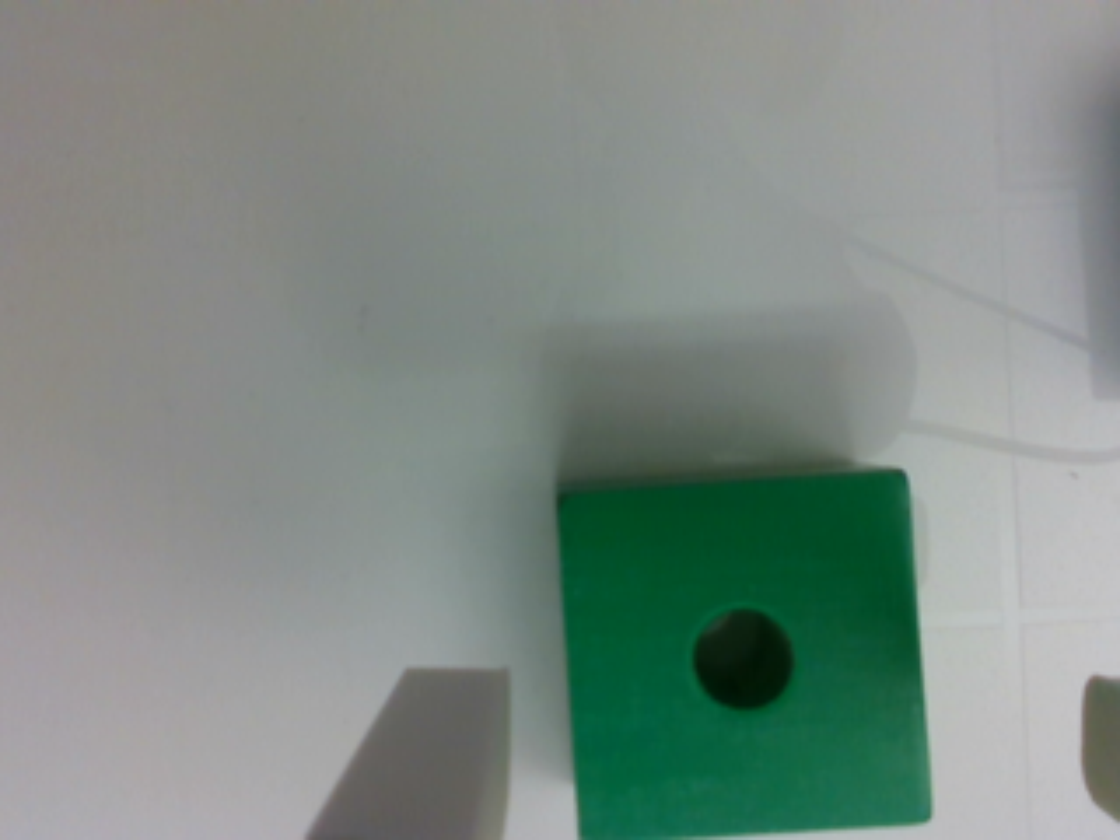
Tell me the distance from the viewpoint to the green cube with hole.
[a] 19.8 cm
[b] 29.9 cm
a
